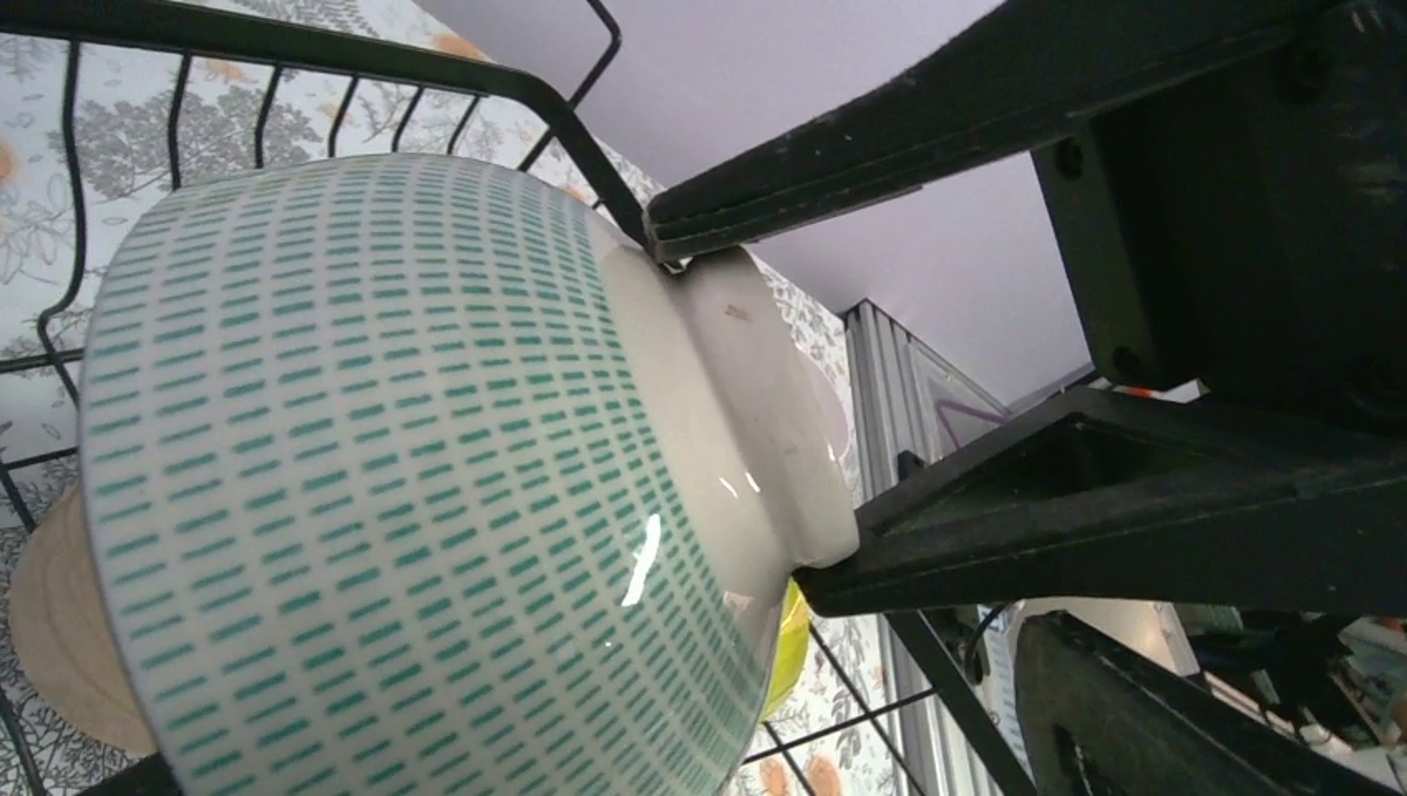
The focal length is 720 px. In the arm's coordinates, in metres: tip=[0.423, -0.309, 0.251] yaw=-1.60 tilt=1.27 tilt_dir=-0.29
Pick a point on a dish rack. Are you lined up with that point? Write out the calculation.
Dish rack: pixel (188, 32)
Spot straight below the gripper: (720, 655)
Error right in the image ≈ -0.125 m
Error up in the image ≈ 0.172 m
Image right, in the arm's axes = (cos(yaw), sin(yaw)) = (cos(-1.60), sin(-1.60)) = (-0.029, -1.000)
Image up, in the arm's axes = (-sin(yaw), cos(yaw)) = (1.000, -0.029)
Move = error right × image right + error up × image up = -0.125 × (-0.029, -1.000) + 0.172 × (1.000, -0.029) = (0.176, 0.120) m
New position = tip + move = (0.423, -0.309) + (0.176, 0.120) = (0.599, -0.189) m
Distance to move = √(0.176² + 0.120²) = 0.213 m
Lined up (within 0.02 m)? 0.213 ≥ 0.02, so no
